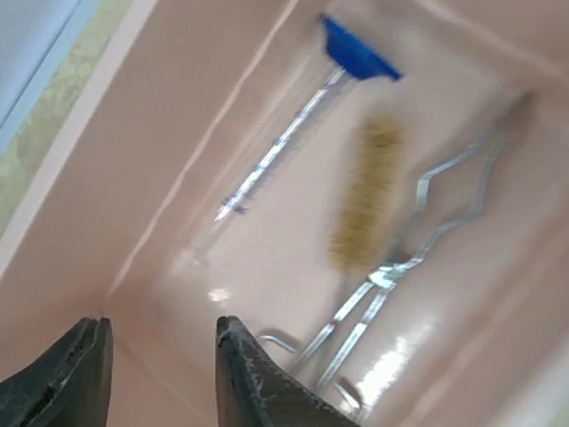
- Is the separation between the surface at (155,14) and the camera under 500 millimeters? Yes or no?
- yes
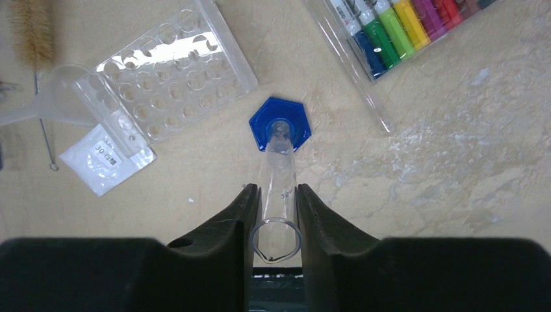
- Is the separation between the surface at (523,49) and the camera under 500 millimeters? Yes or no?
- yes
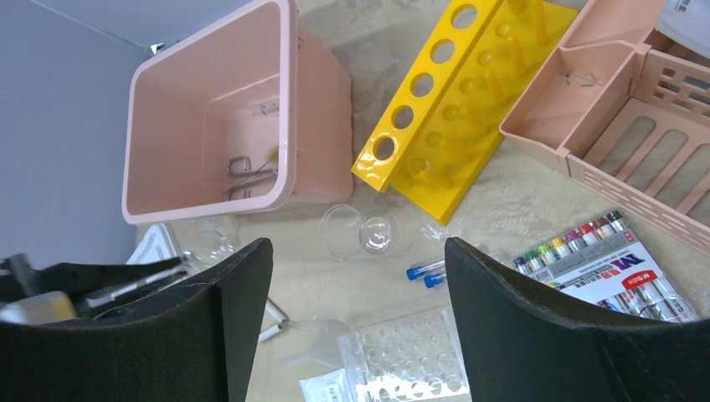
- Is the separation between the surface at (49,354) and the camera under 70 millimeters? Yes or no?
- yes
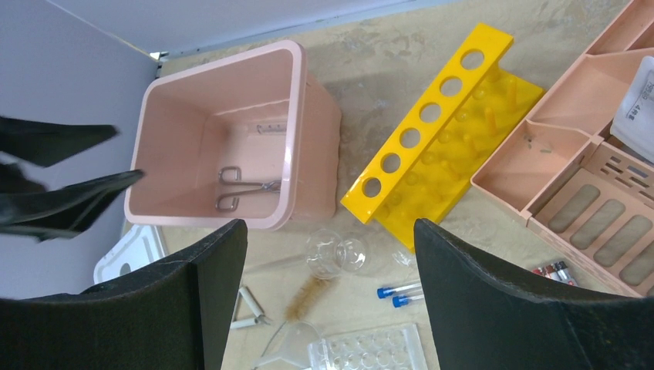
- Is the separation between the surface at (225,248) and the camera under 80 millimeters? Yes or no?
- no
